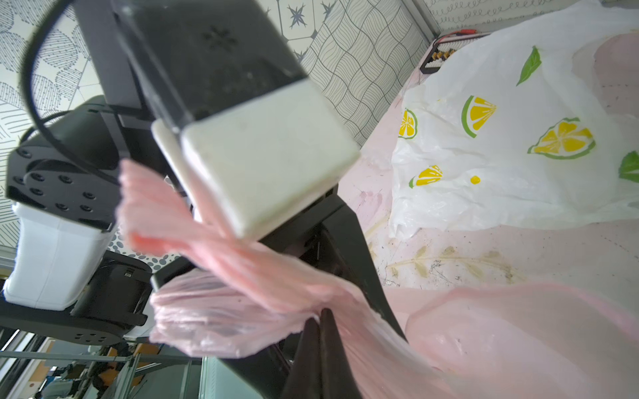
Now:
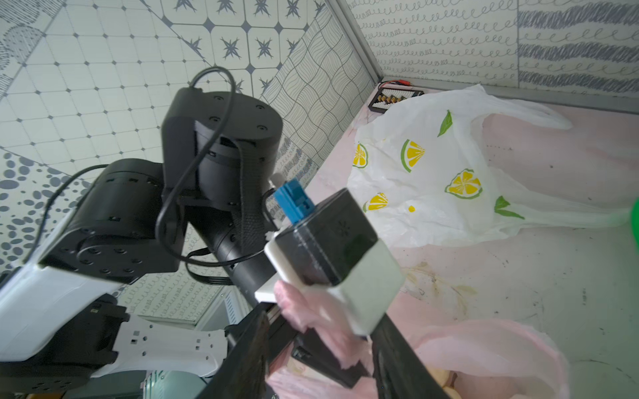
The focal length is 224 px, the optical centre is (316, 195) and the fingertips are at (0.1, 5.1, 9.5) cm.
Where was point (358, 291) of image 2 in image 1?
[234, 150]
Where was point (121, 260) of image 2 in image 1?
[73, 193]
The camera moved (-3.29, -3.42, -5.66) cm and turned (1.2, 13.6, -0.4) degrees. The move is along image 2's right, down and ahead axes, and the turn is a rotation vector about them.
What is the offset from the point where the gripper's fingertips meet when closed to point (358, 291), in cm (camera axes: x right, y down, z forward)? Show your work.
In image 1: (234, 150)
Lens distortion: small
Corrected for the turn = (234, 150) rotated by (-1.2, -13.6, 0.4) degrees = (167, 149)
Shift in x = 167 - 358 = -191 px
Pixels from centre = 167 - 316 = -149 px
Depth = (focal length × move right - pixels from centre × move ahead) / shift = (224 × (-3.29) - (-149) × (-5.66)) / (-191) = (-736.96 - 843.34) / (-191) = -1580.3 / (-191) = 8.3 cm
Right of the camera ≈ 1.6 cm
Down from the camera ≈ 3.3 cm
From the fingertips = (right, down, depth) - fingertips = (1.6, 3.3, 8.3) - (0.1, 5.1, 9.5) = (1.5, -1.8, -1.2) cm
Between the fingers? no
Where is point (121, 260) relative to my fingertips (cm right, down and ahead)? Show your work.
In image 1: (73, 193)
Lens distortion: small
Corrected for the turn = (73, 193) rotated by (-1.2, -13.6, 0.4) degrees = (-87, 195)
Shift in x = -87 - 121 = -208 px
Pixels from centre = -87 - 316 = -403 px
Depth = (focal length × move right - pixels from centre × move ahead) / shift = (224 × (-3.29) - (-403) × (-5.66)) / (-208) = (-736.96 - 2280.98) / (-208) = -3017.94 / (-208) = 14.5 cm
Right of the camera ≈ -12.7 cm
Down from the camera ≈ 4.0 cm
From the fingertips = (right, down, depth) - fingertips = (-12.7, 4.0, 14.5) - (0.1, 5.1, 9.5) = (-12.8, -1.1, 5.0) cm
Between the fingers? no
